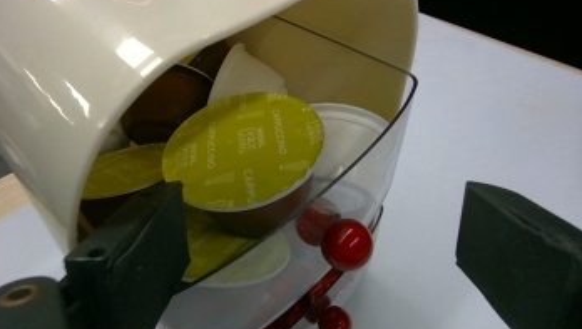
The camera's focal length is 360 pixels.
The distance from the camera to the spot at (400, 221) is 11 inches.
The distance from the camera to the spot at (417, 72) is 17 inches.
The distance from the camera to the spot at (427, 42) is 18 inches.
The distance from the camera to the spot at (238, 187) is 4 inches.
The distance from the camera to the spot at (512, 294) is 3 inches.
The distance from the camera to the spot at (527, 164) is 13 inches.
